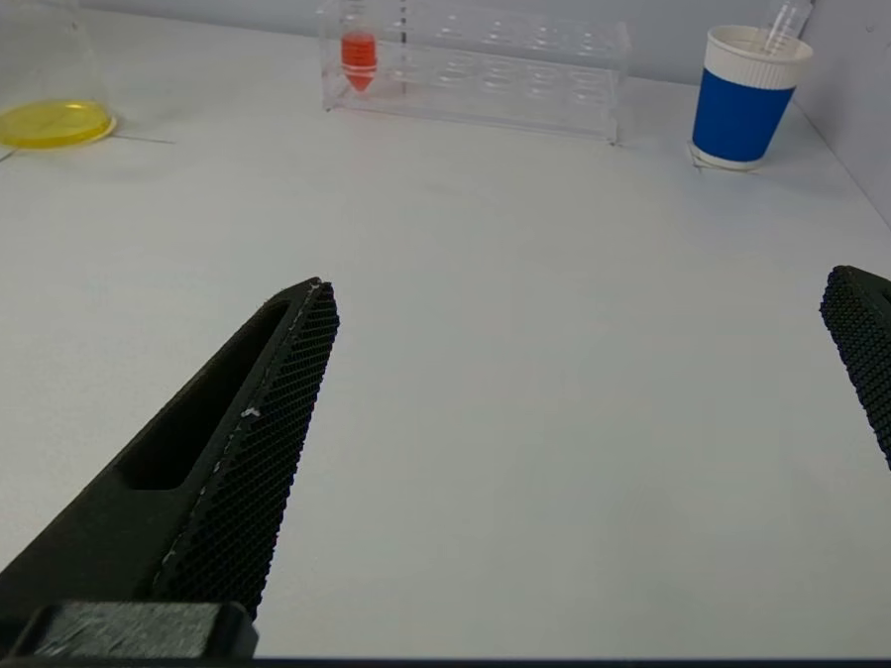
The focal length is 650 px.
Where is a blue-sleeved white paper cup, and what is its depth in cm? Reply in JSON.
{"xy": [747, 76], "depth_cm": 45.2}
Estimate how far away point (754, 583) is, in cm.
23.2
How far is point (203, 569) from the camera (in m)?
0.071
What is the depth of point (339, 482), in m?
0.247
